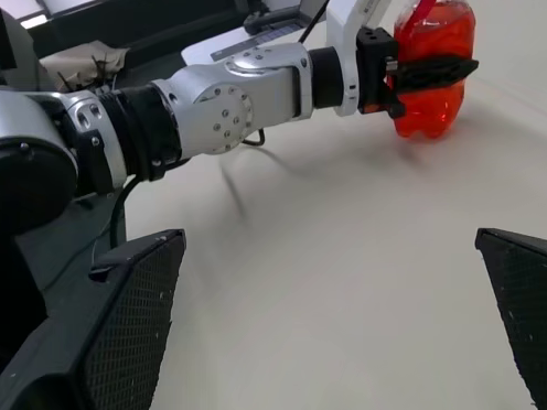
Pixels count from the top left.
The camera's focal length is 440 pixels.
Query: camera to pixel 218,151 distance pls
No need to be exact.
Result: 348 mm
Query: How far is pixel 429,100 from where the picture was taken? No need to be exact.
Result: 375 mm
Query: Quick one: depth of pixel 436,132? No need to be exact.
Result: 394 mm
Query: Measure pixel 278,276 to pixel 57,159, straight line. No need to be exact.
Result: 167 mm
